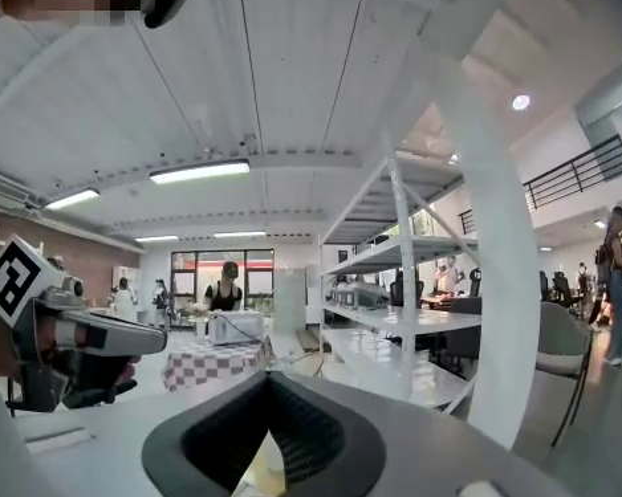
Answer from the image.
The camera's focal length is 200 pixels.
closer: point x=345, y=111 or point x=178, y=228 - point x=345, y=111
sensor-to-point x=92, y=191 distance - 1.67 m
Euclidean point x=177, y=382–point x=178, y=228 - 3.75 m
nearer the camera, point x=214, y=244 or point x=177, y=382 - point x=177, y=382
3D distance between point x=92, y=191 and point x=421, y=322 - 3.66 m
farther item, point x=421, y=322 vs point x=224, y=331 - point x=224, y=331
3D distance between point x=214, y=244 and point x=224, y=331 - 3.45 m
